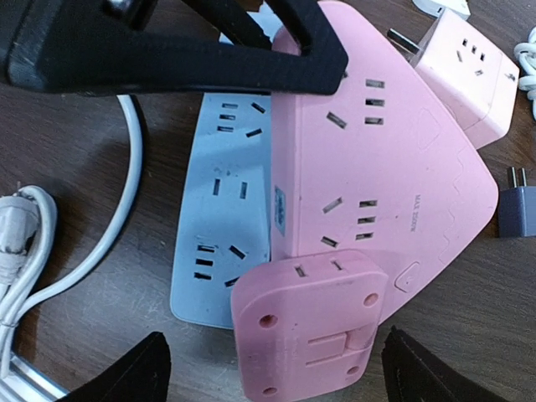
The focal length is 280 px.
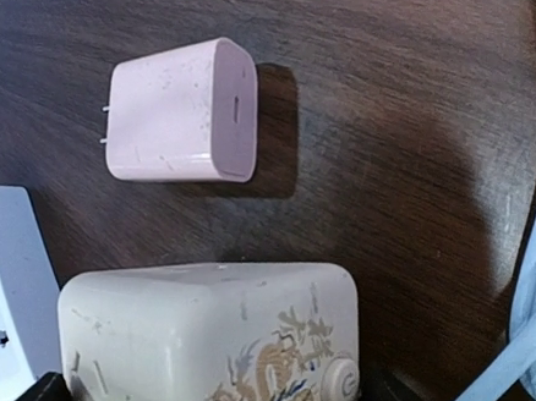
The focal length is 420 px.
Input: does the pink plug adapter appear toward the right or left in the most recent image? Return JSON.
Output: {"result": "left"}
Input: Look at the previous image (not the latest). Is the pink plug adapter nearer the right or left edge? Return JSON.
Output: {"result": "right"}
